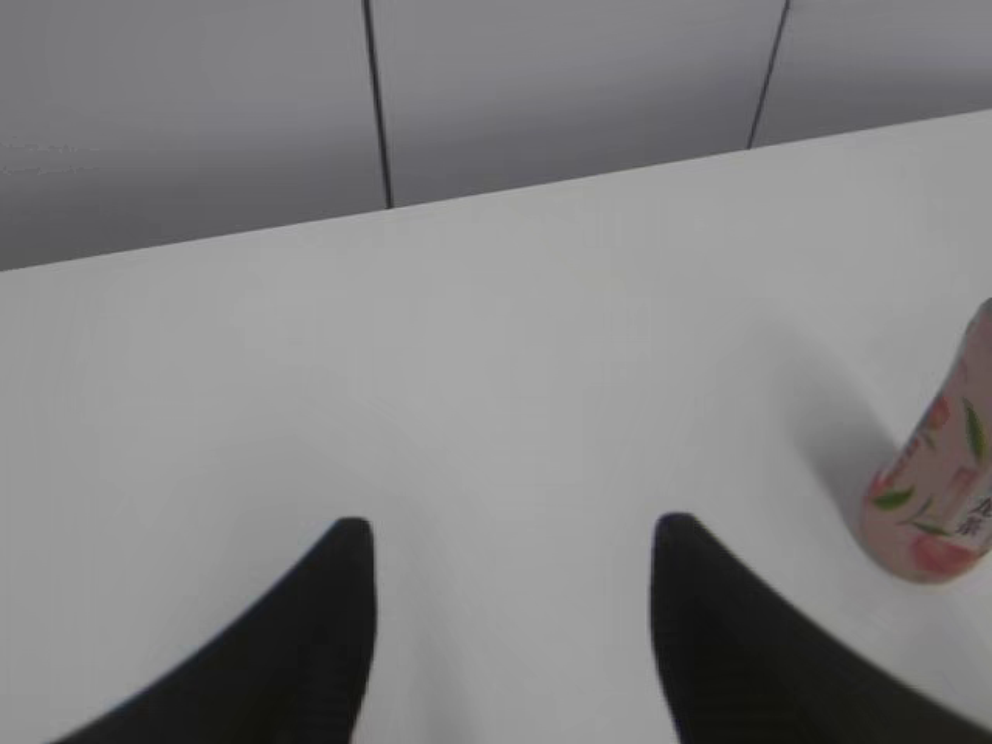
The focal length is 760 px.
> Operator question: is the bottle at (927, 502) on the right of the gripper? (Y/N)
Y
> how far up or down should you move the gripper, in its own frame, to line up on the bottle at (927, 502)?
137 millimeters down
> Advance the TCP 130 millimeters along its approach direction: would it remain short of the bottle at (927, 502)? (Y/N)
Y
